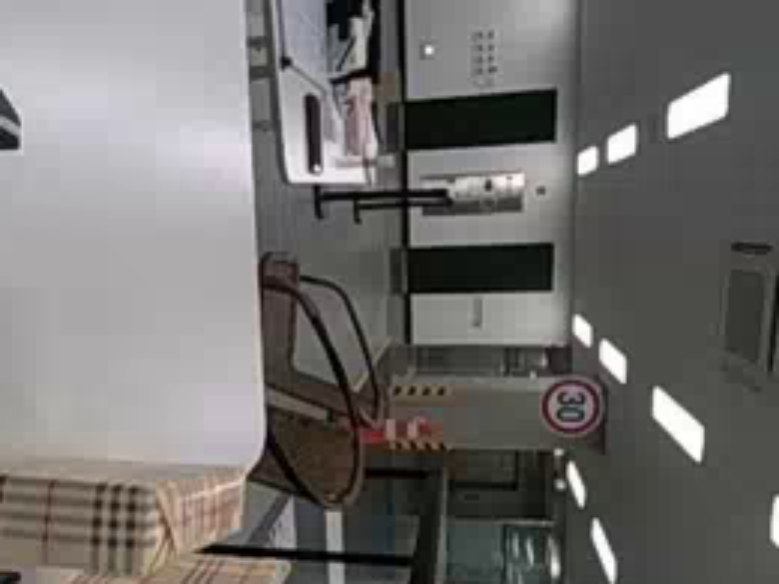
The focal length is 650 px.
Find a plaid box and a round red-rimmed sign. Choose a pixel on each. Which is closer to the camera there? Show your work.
Plaid box: pixel (106, 516), depth ≈ 21.5 cm
Round red-rimmed sign: pixel (573, 396), depth ≈ 471.5 cm
Compare the depths: 21.5 < 471.5
Closer to the camera: plaid box
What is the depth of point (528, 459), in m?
9.360
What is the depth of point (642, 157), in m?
6.088
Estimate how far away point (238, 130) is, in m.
0.622
